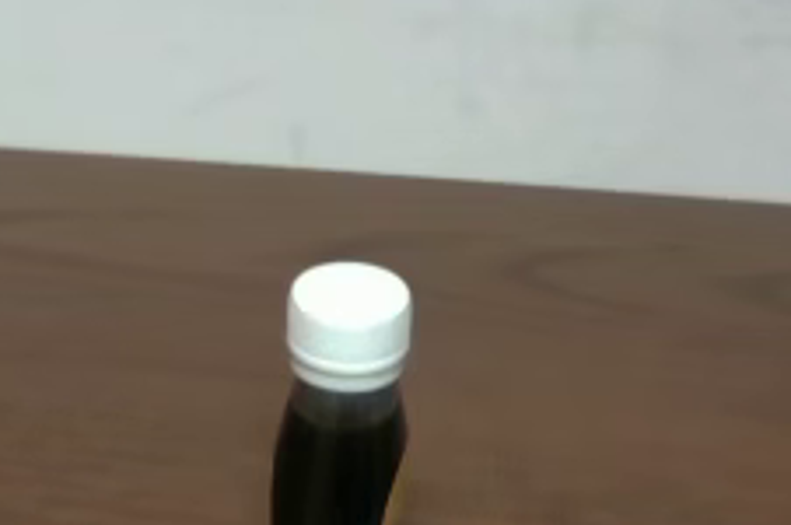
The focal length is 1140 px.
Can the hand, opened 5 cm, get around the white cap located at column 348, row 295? Yes
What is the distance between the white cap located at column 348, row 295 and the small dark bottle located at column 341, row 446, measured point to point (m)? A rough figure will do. 0.04 m
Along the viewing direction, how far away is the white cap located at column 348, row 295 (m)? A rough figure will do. 0.27 m
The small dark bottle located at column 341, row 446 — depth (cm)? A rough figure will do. 28 cm
